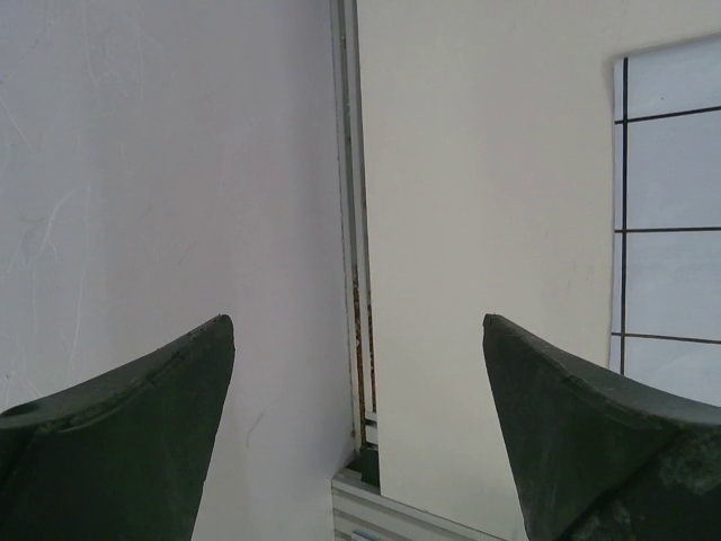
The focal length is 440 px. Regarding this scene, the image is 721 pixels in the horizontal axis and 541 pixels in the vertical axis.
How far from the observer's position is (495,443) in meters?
0.42

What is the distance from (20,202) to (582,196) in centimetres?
39.9

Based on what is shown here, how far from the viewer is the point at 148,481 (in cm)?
8.9

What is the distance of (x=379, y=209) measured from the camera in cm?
45.8

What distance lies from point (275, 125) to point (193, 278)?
178mm

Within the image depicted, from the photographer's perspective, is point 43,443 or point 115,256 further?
point 115,256

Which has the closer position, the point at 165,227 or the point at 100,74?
the point at 100,74

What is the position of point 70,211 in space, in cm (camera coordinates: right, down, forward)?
(-19.9, -4.1, 29.4)

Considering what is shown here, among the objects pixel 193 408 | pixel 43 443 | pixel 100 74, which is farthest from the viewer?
pixel 100 74

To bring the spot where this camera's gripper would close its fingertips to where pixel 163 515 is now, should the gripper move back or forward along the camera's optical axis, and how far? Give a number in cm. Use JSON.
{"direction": "back", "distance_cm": 5.3}

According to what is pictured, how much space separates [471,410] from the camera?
1.416 feet

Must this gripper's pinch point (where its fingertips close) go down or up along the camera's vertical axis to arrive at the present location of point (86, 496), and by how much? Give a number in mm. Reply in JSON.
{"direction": "down", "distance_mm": 18}

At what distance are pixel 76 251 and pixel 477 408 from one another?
0.37 meters

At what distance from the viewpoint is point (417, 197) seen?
1.420ft

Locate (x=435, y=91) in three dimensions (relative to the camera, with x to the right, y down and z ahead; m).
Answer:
(0.067, -0.167, 0.408)

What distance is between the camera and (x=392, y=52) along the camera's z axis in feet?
1.40

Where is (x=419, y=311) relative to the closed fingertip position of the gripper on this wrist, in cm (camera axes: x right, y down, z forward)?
(5.9, 2.3, 29.9)

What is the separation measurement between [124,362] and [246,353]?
11.9 centimetres

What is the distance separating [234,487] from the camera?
0.42 m

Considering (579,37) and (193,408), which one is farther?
(579,37)

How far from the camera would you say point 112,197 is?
315 mm

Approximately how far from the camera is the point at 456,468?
45.0 cm

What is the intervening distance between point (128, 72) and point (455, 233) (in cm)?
29.9

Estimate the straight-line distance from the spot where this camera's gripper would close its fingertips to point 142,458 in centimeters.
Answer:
7.7

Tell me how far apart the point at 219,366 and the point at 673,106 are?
35.2cm

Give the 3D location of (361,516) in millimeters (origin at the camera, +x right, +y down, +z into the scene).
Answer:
(-3, 300, 533)

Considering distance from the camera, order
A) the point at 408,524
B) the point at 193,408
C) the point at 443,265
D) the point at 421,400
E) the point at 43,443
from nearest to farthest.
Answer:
the point at 43,443
the point at 193,408
the point at 443,265
the point at 421,400
the point at 408,524
